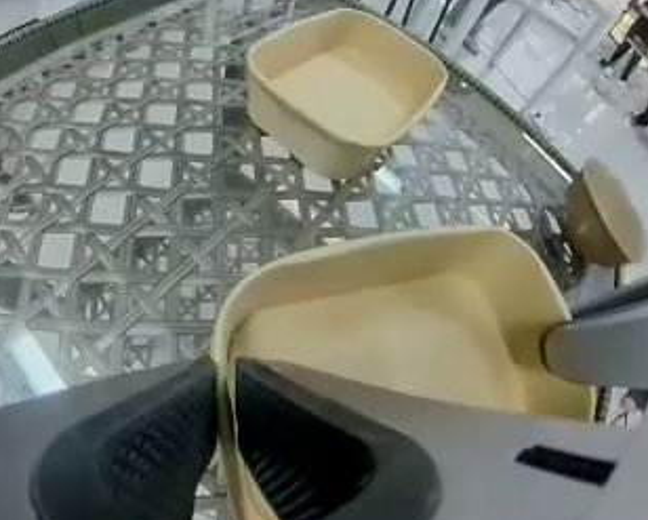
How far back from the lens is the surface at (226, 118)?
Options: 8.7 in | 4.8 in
8.7 in

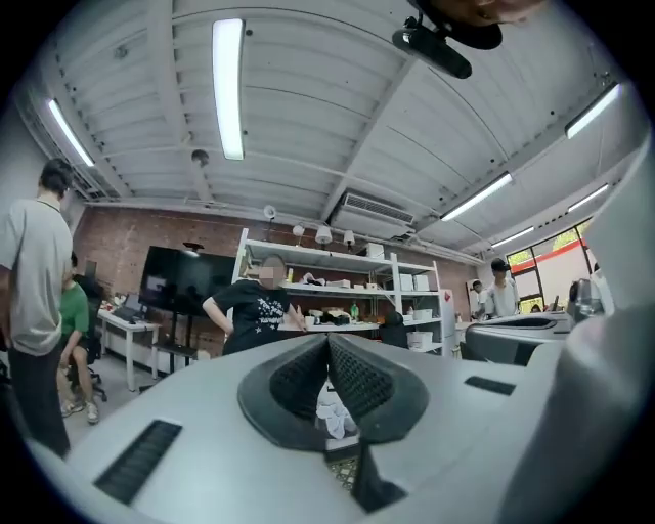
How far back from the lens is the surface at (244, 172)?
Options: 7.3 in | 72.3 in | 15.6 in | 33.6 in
72.3 in

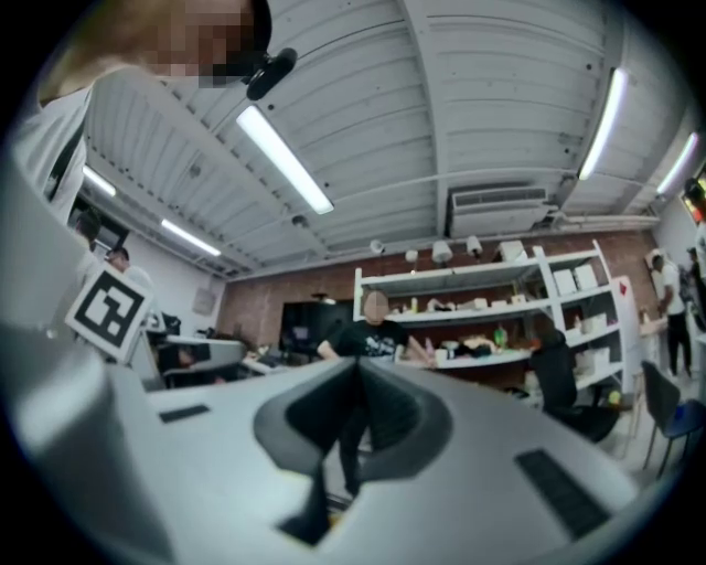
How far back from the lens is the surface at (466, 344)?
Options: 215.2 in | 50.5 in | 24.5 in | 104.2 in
50.5 in

